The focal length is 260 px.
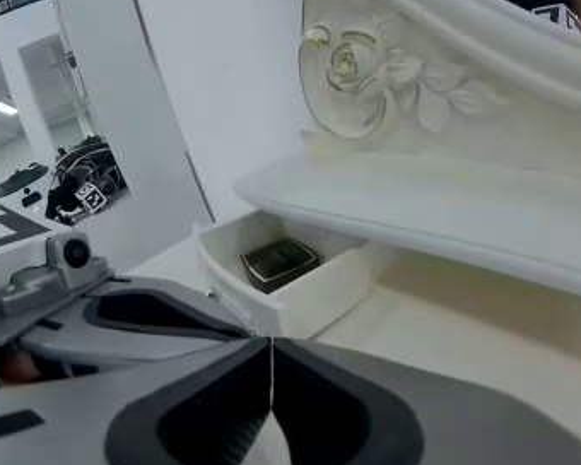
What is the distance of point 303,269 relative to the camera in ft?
0.80

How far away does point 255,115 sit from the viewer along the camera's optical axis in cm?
46.5

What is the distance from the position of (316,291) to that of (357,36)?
0.743 ft

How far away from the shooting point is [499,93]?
150 mm

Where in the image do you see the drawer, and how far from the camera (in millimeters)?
(243,255), 280 millimeters

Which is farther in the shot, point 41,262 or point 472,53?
point 472,53

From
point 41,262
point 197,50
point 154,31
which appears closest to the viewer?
point 41,262

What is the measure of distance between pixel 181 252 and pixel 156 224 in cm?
59.2

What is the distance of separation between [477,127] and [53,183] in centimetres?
120.8

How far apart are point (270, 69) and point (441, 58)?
281 millimetres

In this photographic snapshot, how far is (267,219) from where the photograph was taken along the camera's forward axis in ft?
0.98

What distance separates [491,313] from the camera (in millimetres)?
178

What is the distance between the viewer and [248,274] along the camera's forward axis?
26.0 centimetres

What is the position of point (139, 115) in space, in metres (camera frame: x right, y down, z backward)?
(-0.511, -0.390, -0.738)

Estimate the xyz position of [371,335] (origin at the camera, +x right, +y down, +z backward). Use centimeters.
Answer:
(6.4, 8.2, -19.6)

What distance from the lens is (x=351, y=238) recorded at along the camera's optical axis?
0.21 meters

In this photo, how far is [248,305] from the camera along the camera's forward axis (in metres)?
0.16

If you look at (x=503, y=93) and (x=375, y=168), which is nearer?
(x=503, y=93)
